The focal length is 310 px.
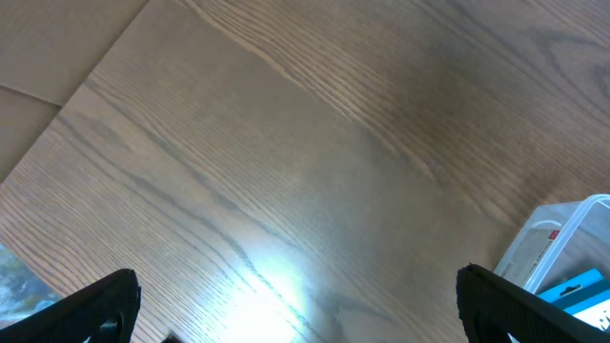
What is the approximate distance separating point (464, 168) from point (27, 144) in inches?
25.67

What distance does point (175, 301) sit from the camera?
1.403 ft

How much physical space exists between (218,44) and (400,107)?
287 mm

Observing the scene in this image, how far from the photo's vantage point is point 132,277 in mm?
91

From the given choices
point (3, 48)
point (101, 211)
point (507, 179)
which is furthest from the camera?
point (3, 48)

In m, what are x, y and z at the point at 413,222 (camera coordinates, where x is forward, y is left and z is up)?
(0.415, -0.141, -0.068)

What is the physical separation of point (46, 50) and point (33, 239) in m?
0.297

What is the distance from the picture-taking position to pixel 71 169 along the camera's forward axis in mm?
464

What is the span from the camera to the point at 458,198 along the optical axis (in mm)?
413

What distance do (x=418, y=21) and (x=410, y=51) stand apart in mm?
49

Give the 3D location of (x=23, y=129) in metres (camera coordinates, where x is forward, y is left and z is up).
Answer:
(0.478, 0.444, 0.067)

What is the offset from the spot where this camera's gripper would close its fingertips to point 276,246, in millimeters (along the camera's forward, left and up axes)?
(330, 41, -68)

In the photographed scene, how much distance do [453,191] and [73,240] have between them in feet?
1.791

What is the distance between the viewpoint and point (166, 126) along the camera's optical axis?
1.507 feet

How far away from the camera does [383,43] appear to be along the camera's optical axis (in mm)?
448

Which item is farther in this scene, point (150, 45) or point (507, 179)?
point (150, 45)

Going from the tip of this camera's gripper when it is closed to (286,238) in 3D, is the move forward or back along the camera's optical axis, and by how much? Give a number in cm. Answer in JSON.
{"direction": "forward", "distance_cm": 33.0}

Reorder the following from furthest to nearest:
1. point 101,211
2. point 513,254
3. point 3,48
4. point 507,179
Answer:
point 3,48, point 101,211, point 507,179, point 513,254

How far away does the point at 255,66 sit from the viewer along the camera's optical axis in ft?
1.507

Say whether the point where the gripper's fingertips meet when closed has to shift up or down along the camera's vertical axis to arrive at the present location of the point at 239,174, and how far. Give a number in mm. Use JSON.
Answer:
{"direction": "up", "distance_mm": 30}

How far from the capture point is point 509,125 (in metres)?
0.420

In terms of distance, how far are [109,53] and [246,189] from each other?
31.1 centimetres

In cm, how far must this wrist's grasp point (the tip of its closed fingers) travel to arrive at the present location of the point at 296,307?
35.1

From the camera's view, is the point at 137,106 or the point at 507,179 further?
the point at 137,106

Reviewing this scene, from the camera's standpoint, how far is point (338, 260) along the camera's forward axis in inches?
16.39

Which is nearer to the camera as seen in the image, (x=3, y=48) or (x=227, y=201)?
(x=227, y=201)

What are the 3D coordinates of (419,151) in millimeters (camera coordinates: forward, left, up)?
(425, -154, 29)
